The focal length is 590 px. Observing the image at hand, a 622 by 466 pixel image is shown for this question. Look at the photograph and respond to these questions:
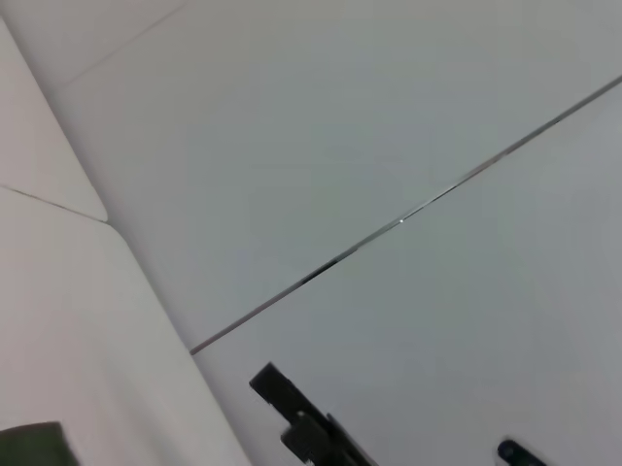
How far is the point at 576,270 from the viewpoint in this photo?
0.62 metres

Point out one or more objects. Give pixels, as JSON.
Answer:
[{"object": "shirt", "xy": [30, 443]}]

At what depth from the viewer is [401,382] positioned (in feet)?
2.08

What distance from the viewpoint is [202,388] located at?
64.9 centimetres

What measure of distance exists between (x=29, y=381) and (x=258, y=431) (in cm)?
32.1

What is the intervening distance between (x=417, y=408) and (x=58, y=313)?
1.219ft

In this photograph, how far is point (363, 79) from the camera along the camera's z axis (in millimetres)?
679

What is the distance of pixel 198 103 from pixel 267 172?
12.2 centimetres

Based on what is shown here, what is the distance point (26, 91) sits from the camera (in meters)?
0.70

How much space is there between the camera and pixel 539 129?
63.7cm

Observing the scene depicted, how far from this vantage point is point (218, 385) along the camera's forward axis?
666mm

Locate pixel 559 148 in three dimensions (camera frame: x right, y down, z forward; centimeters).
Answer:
(26.9, -9.4, 63.2)

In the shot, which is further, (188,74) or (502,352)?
(188,74)

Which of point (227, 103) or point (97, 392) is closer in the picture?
point (97, 392)

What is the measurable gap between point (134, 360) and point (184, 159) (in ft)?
0.87

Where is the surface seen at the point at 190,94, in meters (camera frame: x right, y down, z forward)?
(-0.136, -0.171, 0.715)

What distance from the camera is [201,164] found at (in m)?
0.70

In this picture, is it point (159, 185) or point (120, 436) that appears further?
point (159, 185)
